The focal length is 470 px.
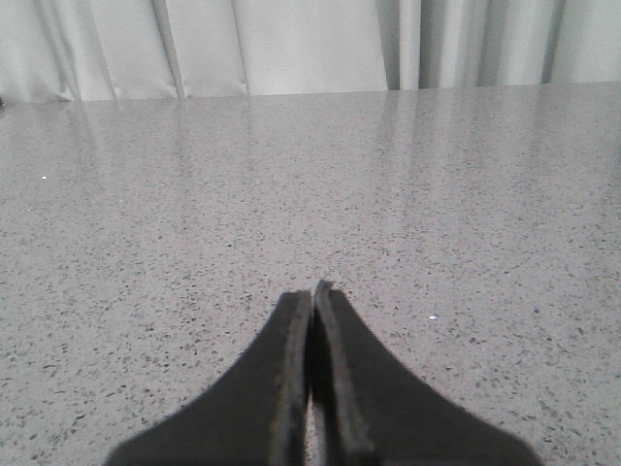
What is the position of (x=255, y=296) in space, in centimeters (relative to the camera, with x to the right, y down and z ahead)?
(-2.9, 4.4, 24.5)

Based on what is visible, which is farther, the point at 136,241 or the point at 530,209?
the point at 530,209

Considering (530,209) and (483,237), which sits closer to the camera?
(483,237)

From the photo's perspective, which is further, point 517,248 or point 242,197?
point 242,197

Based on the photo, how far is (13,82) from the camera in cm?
63.8

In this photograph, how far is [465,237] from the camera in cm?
29.3

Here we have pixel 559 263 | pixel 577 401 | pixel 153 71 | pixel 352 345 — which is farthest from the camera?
pixel 153 71

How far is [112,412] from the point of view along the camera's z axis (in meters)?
0.184

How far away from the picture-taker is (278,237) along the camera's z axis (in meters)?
0.300

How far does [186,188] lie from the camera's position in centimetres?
37.4

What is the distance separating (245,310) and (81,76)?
54.0 cm

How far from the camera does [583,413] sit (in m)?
0.177

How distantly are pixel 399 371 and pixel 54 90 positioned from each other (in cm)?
69.9

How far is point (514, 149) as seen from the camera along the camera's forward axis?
43.1cm

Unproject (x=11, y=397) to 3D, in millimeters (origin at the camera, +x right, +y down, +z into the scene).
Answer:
(-120, 74, 191)

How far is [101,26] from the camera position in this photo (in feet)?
1.984

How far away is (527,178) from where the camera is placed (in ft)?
1.220

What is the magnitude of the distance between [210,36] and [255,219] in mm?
380

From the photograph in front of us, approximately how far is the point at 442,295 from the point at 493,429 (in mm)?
185

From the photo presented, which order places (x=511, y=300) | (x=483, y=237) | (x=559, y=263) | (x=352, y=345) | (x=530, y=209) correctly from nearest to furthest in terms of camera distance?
(x=352, y=345), (x=511, y=300), (x=559, y=263), (x=483, y=237), (x=530, y=209)

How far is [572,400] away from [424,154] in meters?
0.273

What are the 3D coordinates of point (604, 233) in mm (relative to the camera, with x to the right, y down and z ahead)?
(179, 13, 292)

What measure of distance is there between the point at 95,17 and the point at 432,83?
0.456m
